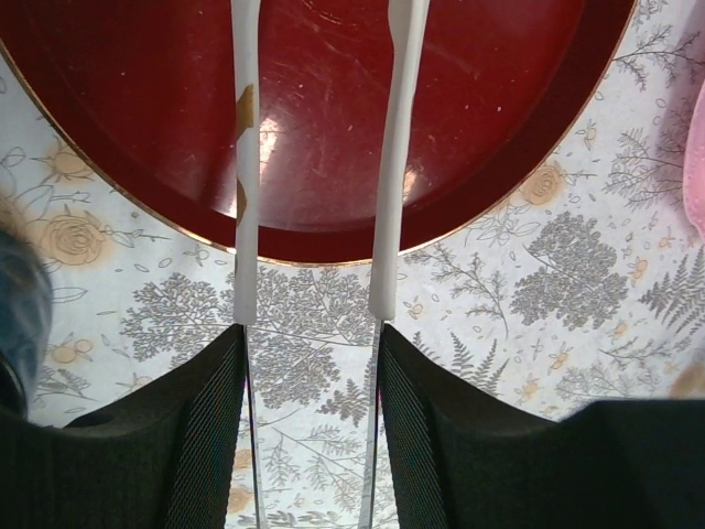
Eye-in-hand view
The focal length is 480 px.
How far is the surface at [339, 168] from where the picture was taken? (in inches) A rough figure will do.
10
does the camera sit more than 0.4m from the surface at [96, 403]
No.
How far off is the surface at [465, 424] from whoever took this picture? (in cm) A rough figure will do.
7
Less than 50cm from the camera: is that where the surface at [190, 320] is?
Yes.
